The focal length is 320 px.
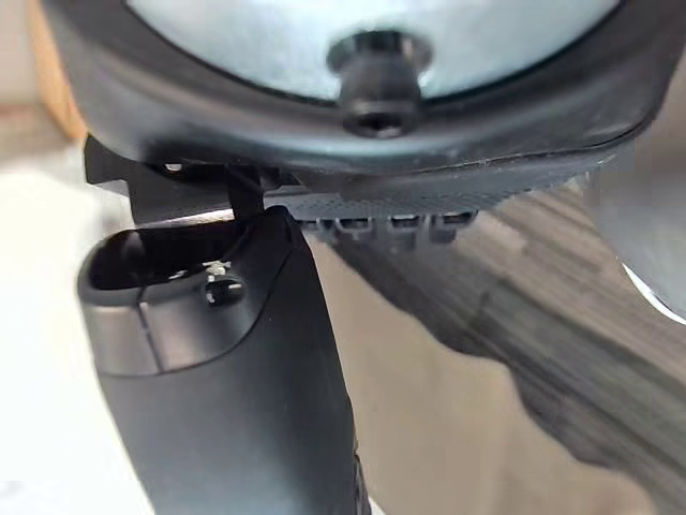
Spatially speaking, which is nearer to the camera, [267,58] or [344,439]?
[267,58]

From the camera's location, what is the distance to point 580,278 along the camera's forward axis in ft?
1.944

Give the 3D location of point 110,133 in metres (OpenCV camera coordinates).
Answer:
(-0.040, -0.021, 0.054)

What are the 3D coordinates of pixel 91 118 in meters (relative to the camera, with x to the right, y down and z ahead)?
(-0.042, -0.023, 0.052)

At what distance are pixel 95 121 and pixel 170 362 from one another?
1.61 inches

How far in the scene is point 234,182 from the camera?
61 millimetres

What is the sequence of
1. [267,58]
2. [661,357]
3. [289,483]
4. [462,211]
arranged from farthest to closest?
[661,357], [462,211], [289,483], [267,58]

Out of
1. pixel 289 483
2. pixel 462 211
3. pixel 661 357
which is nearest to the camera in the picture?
pixel 289 483

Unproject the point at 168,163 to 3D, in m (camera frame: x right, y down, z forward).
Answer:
(-0.033, -0.018, 0.059)

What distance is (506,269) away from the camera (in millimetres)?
613

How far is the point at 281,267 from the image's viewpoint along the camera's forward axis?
6.2 cm

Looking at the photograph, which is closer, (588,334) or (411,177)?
(411,177)

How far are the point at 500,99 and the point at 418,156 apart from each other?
1.4 centimetres

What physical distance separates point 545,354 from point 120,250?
2.283 feet

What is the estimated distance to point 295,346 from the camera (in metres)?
0.064

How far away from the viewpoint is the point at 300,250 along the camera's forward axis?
0.231 feet

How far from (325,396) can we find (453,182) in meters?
0.054

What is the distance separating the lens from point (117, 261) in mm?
61

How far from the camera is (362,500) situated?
4.30 inches

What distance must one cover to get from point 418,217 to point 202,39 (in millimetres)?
70

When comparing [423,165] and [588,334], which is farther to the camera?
[588,334]

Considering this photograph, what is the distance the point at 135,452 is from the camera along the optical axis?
0.194ft
